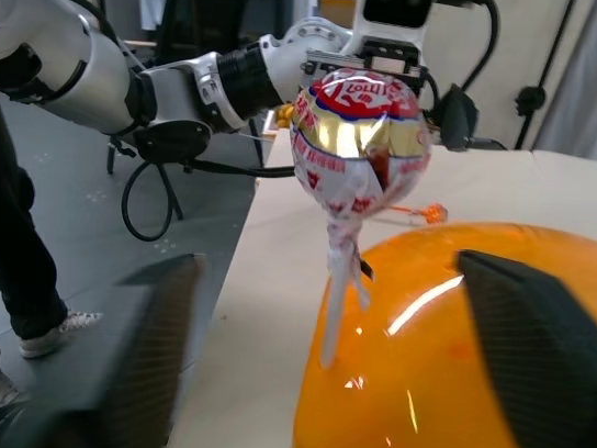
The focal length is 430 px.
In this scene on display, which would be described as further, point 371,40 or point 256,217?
point 256,217

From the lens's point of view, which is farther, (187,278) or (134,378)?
(187,278)

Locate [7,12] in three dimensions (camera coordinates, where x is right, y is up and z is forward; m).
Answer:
(-0.169, 0.123, 0.254)

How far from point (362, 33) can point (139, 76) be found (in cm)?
19.1

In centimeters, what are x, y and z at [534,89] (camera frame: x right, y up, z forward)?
(63.7, 36.2, 113.9)

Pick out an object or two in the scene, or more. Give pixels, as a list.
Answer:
- white stick (339, 299)

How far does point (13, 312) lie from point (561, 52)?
153.3cm

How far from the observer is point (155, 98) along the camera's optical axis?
0.361 metres

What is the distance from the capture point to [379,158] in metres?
0.125

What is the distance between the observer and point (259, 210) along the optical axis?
1.765ft

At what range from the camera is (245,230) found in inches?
19.84

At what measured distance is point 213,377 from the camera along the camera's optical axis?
34.5 cm

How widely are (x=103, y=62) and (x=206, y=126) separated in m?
0.093

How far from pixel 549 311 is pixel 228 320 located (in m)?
0.348

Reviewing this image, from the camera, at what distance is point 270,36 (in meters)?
0.362

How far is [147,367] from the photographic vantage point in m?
0.070

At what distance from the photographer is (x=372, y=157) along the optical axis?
0.125 m

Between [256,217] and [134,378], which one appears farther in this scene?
[256,217]
